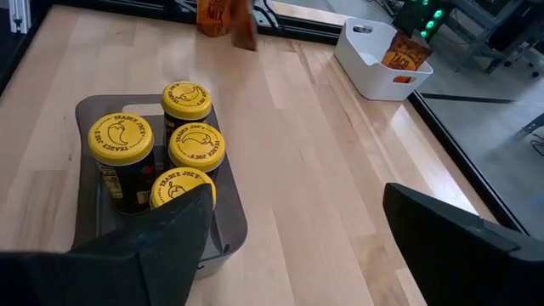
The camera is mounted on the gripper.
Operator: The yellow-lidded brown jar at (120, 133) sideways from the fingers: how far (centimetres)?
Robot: left by 13.9
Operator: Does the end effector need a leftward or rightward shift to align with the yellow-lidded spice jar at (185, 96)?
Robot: left
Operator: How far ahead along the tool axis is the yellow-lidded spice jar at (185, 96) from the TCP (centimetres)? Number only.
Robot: 19.0
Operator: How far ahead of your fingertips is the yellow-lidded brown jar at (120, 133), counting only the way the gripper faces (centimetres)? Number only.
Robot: 12.8
